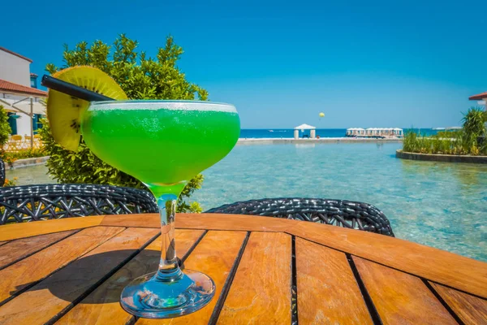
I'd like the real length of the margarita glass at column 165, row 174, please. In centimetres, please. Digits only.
14.0
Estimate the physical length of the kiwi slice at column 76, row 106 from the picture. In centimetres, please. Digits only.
6.1
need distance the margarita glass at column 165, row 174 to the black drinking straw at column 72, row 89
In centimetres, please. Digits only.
8.3
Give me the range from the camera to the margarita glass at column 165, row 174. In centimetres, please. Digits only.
31.4
